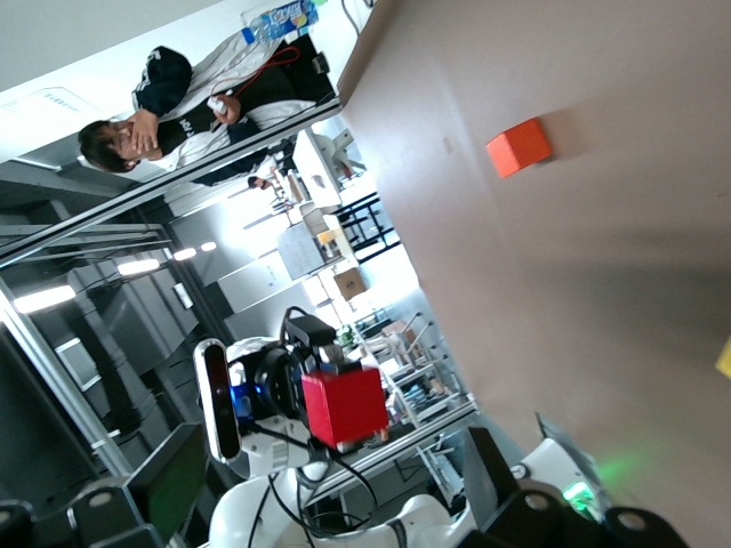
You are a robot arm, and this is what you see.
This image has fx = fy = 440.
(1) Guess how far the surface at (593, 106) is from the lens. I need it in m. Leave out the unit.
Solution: 0.436
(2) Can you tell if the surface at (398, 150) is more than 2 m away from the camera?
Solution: Nope.
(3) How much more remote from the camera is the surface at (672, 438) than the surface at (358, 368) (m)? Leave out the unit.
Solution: 0.243
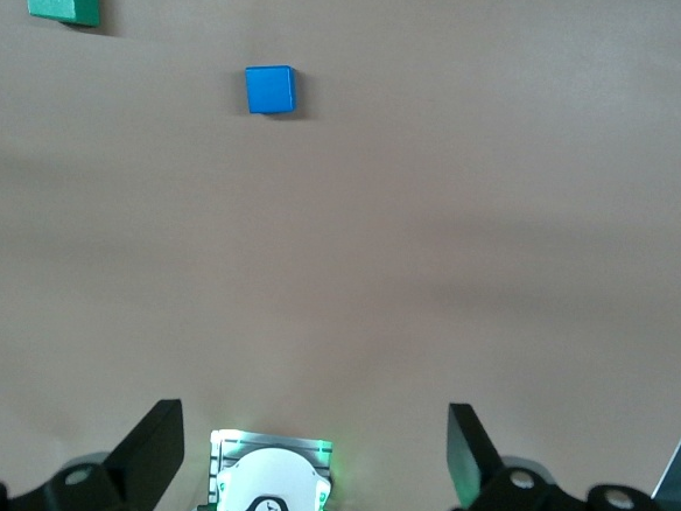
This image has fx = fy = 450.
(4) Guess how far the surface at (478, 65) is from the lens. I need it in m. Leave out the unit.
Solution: 0.536
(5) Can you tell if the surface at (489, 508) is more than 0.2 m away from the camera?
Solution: Nope.
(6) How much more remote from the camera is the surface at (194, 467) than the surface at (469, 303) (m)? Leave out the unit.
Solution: 0.105
